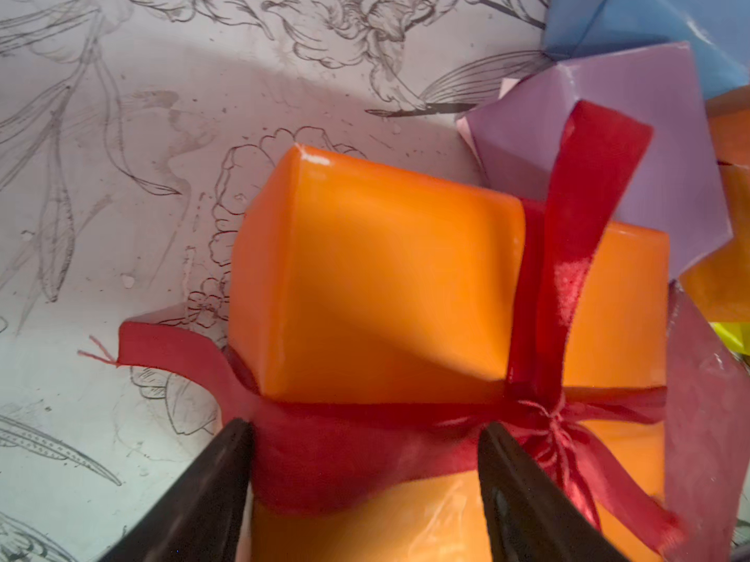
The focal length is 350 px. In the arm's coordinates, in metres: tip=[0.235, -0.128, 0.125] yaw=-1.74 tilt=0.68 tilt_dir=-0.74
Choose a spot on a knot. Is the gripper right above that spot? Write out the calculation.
Knot: at (552, 412)
Spot straight below the gripper: (368, 441)
Gap right in the image ≈ 0.059 m
Gap up in the image ≈ 0.002 m
Image right, in the arm's axes = (cos(yaw), sin(yaw)) = (cos(-1.74), sin(-1.74)) = (-0.168, -0.986)
Image up, in the arm's axes = (-sin(yaw), cos(yaw)) = (0.986, -0.168)
Move = gap right · image right + gap up · image up = 0.059 · (-0.168, -0.986) + 0.002 · (0.986, -0.168) = (-0.008, -0.059) m
Target = tip + move = (0.235, -0.128) + (-0.008, -0.059) = (0.227, -0.187) m
Length of the move = √((-0.008)² + (-0.059)²) = 0.060 m
Lined up (within 0.02 m)? 0.060 ≥ 0.02, so no
